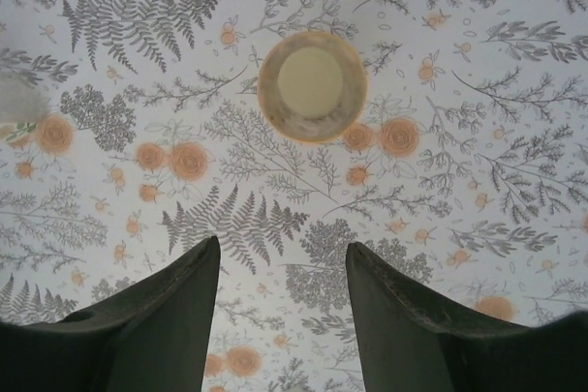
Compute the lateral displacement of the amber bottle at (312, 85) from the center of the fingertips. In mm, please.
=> Right by 13 mm
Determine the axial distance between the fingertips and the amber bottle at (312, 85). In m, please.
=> Roughly 0.073 m
